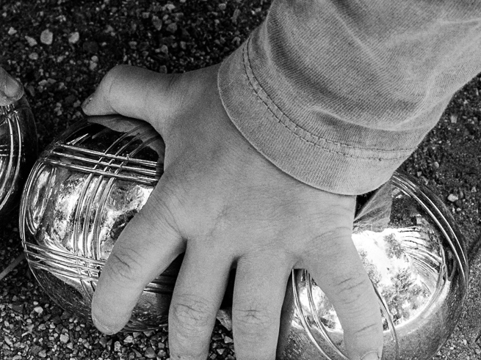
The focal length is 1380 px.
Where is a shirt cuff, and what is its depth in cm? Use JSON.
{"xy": [301, 141], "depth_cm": 46.2}
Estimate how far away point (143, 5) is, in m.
0.594
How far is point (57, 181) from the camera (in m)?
0.503
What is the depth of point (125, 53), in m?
0.588
